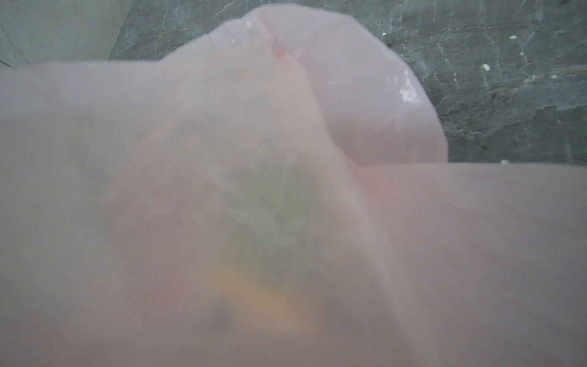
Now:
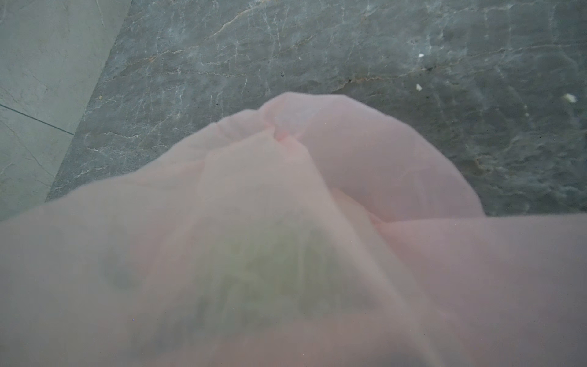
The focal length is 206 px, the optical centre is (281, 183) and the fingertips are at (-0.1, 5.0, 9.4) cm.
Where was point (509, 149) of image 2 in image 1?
[439, 105]
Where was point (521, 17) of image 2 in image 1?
[460, 4]
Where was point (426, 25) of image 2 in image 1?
[390, 9]
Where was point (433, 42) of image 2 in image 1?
[394, 24]
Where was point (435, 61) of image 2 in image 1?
[394, 38]
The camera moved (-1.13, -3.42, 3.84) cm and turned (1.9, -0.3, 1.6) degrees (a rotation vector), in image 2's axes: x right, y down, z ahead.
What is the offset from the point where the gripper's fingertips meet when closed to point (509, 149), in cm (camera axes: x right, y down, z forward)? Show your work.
Same point in image 1: (439, 105)
Lens distortion: small
With the camera's turn undone = (439, 105) rotated by (-1.9, 0.3, -1.6) degrees = (437, 108)
Parallax in x = 437 - 509 = -72 px
Pixels from centre = 437 - 281 = 156 px
Depth = (focal length * move right - pixels from centre * move ahead) / parallax = (206 * (-1.13) - 156 * 3.84) / (-72) = (-232.78 - 599.04) / (-72) = -831.82 / (-72) = 11.6 cm
Right of the camera = (x - centre x) * depth / focal length = (509 - 281) * 11.6 / 206 = 12.8 cm
Down from the camera = (y - centre y) * depth / focal length = (149 - 183) * 11.6 / 206 = -1.9 cm
Offset = (right, down, depth) - fingertips = (12.8, -1.9, 11.6) - (-0.1, 5.0, 9.4) = (12.9, -6.9, 2.2) cm
If I closed now, would that point be between the fingertips? no
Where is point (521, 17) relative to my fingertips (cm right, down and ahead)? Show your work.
Same point in image 1: (460, 4)
Lens distortion: small
With the camera's turn undone = (460, 4) rotated by (-1.9, 0.3, -1.6) degrees = (452, 10)
Parallax in x = 452 - 521 = -69 px
Pixels from centre = 452 - 281 = 171 px
Depth = (focal length * move right - pixels from centre * move ahead) / parallax = (206 * (-1.13) - 171 * 3.84) / (-69) = (-232.78 - 656.64) / (-69) = -889.42 / (-69) = 12.9 cm
Right of the camera ≈ 15.0 cm
Down from the camera ≈ -9.7 cm
Offset = (right, down, depth) - fingertips = (15.0, -9.7, 12.9) - (-0.1, 5.0, 9.4) = (15.1, -14.7, 3.5) cm
If I closed now, would that point be between the fingertips? no
